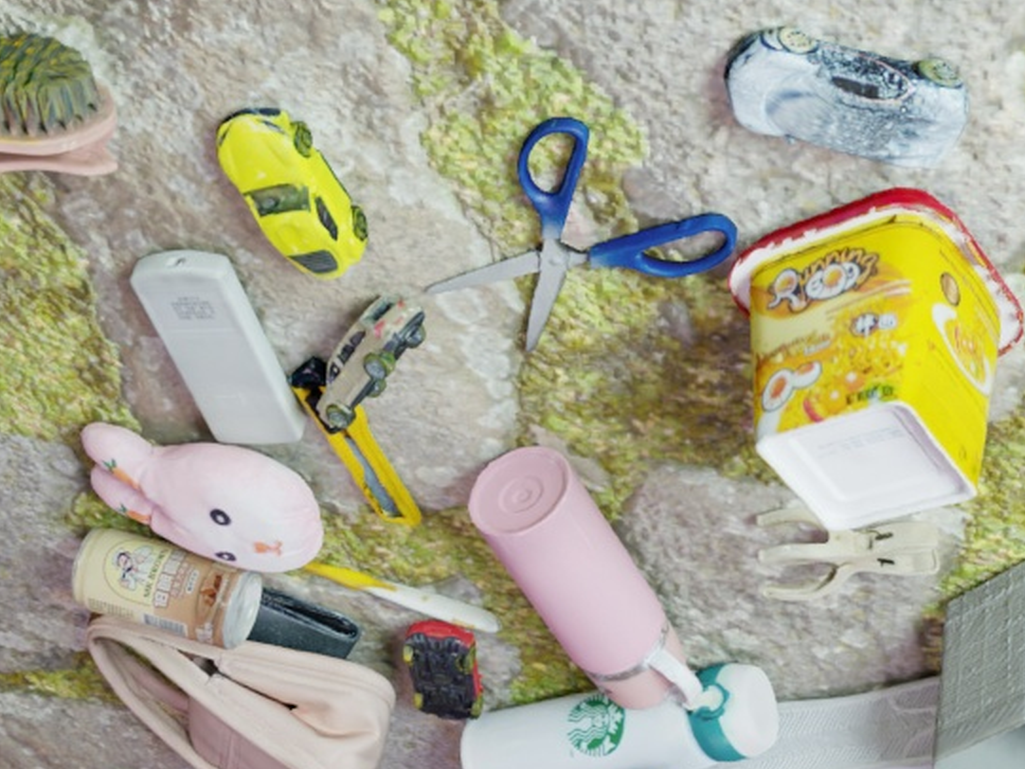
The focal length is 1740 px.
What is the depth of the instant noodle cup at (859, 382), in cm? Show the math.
Opposite edges: (877, 193), (877, 525)
True span across the view ≈ 15.4 cm
Apparent span = 525 − 193 = 332 px
Depth = focal length × true span / apparent span = 1740 × 15.4 / 332 = 80.7 cm
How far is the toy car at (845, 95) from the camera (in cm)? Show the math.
Opposite edges: (726, 71), (966, 122)
True span across the view ≈ 10.7 cm
Apparent span = √((966 − 726)² + (122 − 71)²) = 245 px
Depth = focal length × true span / apparent span = 1740 × 10.7 / 245 = 76.0 cm
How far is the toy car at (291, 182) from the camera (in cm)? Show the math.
Opposite edges: (238, 110), (343, 274)
True span across the view ≈ 9.8 cm
Apparent span = √((343 − 238)² + (274 − 110)²) = 195 px
Depth = focal length × true span / apparent span = 1740 × 9.8 / 195 = 87.4 cm
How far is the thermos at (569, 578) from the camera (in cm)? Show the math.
Opposite edges: (515, 449), (692, 706)
True span across the view ≈ 18.6 cm
Apparent span = √((692 − 515)² + (706 − 449)²) = 312 px
Depth = focal length × true span / apparent span = 1740 × 18.6 / 312 = 103.7 cm
